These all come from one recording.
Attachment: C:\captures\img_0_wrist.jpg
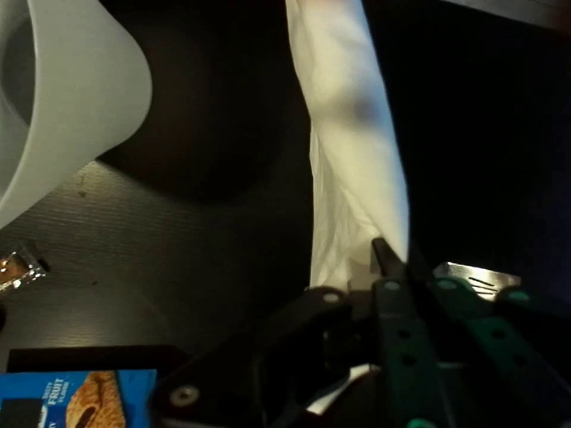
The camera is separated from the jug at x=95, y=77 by 0.297 m.
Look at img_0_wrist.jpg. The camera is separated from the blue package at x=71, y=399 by 0.550 m.
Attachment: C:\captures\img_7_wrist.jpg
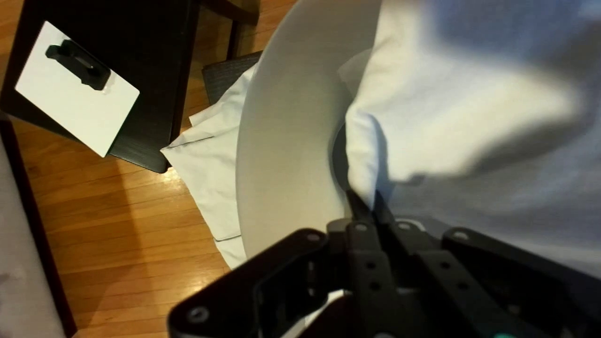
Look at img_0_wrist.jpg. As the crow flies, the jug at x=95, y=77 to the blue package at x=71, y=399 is 0.426 m.
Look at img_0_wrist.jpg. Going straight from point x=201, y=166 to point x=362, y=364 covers 0.451 m.
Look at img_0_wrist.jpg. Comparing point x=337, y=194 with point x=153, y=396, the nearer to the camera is point x=153, y=396.
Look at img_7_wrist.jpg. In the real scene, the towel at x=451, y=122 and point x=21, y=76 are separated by 1.062 m, point to point.
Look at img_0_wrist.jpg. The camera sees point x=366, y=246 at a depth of 0.172 m.
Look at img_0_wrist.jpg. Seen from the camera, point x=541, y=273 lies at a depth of 0.601 m.
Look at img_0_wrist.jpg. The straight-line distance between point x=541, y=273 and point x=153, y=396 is 0.647 m.
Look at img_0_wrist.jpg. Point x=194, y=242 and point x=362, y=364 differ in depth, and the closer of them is point x=362, y=364.
